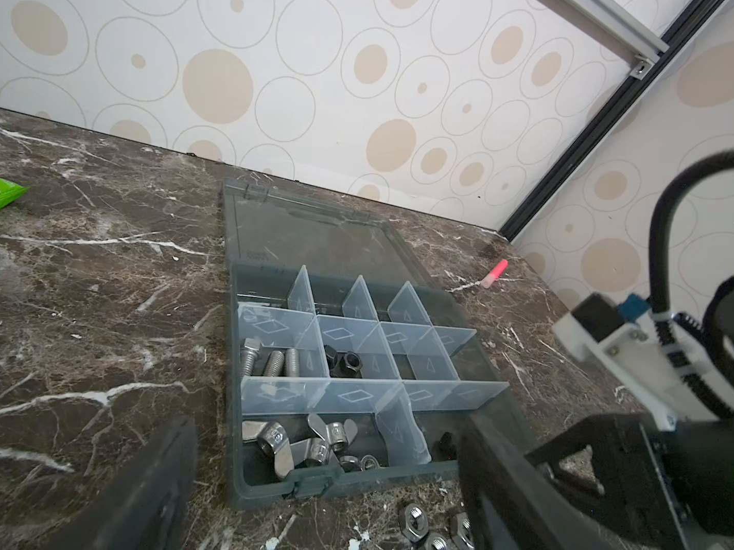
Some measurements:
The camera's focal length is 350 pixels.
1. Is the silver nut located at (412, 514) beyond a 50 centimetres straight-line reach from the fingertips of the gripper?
nope
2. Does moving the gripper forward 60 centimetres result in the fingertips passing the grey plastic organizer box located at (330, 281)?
yep
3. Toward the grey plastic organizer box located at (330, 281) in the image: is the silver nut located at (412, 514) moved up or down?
up
